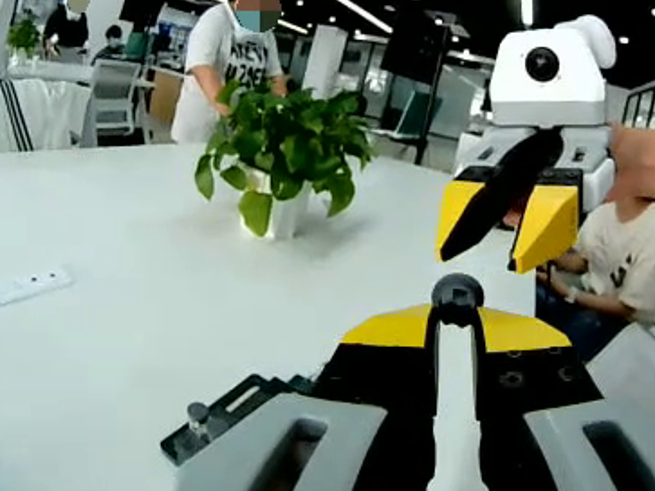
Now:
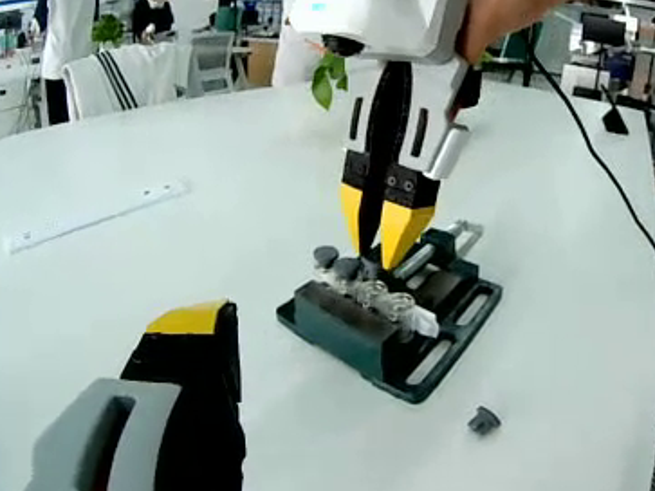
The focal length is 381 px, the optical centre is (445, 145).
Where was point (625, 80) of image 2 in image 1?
hidden
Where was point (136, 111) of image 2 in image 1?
[31, 155]
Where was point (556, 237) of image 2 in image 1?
hidden
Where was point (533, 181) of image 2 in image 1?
[409, 294]
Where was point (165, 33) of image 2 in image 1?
[76, 49]
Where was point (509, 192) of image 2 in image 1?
[384, 309]
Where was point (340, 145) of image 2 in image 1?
[220, 236]
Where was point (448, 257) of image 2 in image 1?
hidden
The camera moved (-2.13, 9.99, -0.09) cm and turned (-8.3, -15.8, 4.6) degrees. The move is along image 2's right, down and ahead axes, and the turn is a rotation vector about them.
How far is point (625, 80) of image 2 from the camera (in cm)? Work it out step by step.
Same point in image 1: hidden, so can't triangulate
Depth ≈ 438.6 cm
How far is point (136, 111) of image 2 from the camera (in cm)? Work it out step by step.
Same point in image 1: (31, 155)
Lens distortion: too large to triangulate
Depth ≈ 79.0 cm
